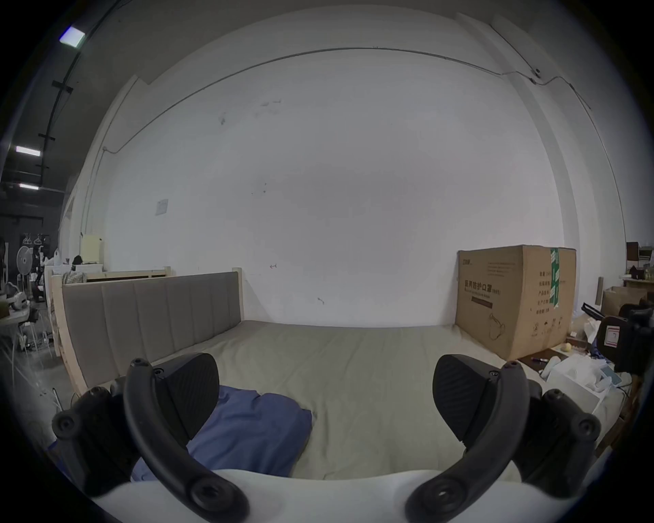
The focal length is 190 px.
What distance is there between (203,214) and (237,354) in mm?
1229

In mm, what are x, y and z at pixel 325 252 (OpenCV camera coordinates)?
(-12, -63, 1240)

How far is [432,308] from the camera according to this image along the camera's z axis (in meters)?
1.133

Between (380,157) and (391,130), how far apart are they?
0.267 metres

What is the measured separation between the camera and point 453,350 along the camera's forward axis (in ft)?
2.358

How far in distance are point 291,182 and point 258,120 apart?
760 mm

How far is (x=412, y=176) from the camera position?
114.7 cm

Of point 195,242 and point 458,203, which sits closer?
point 458,203

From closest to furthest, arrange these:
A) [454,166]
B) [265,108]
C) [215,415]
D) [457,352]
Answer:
[215,415] < [457,352] < [454,166] < [265,108]

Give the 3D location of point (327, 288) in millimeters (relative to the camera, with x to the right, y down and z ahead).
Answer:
(4, 169, 1236)

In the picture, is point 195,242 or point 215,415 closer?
point 215,415

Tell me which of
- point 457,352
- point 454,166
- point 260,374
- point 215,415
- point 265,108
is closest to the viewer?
point 215,415

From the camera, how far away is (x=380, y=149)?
1.178 meters

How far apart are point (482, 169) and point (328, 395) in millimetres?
1708

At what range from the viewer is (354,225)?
1212 mm

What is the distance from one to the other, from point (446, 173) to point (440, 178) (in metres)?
0.071

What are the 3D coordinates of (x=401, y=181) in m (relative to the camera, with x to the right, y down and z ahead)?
(0.495, -0.541, 1.160)

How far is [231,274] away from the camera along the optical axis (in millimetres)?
1188

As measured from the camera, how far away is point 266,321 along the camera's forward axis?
51.24 inches

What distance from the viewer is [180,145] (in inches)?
57.74

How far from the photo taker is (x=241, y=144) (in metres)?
1.343

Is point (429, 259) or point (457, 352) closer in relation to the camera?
point (457, 352)

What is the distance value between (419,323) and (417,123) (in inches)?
57.80
